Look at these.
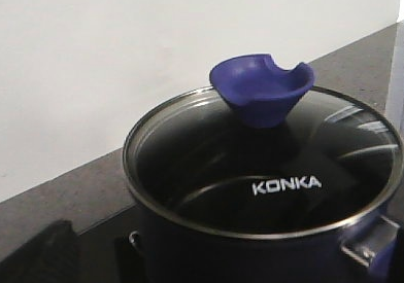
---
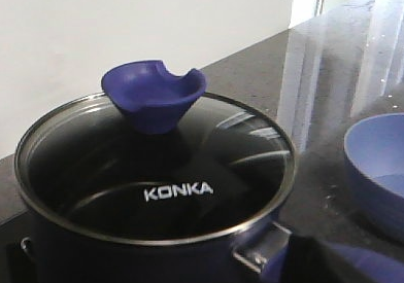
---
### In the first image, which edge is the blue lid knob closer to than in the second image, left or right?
Right.

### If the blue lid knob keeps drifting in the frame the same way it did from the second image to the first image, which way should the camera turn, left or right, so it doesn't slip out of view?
Right.

